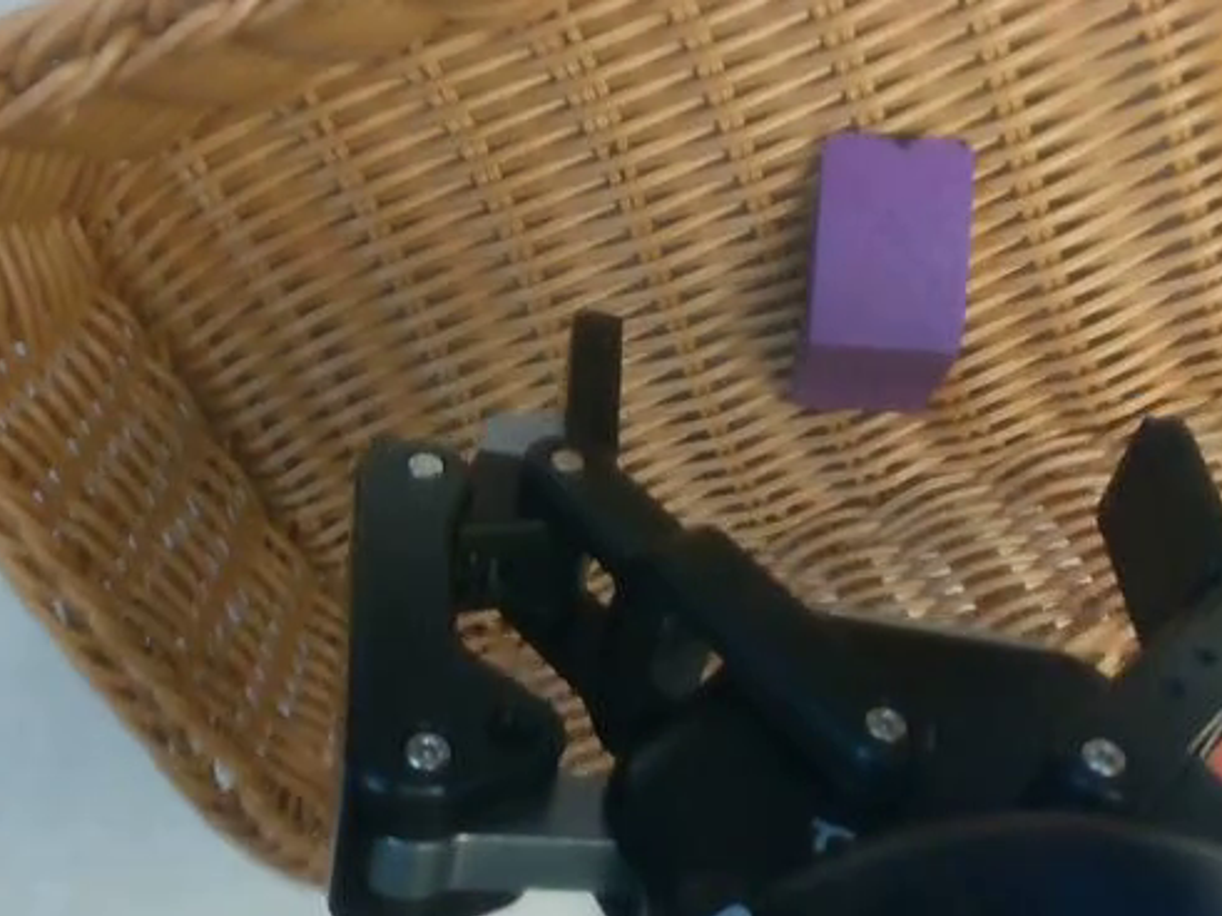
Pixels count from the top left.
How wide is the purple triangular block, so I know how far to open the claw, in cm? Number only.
3.1
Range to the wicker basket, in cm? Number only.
31.9
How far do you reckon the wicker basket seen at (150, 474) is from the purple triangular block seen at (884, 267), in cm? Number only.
15.7
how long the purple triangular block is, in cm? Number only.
5.6
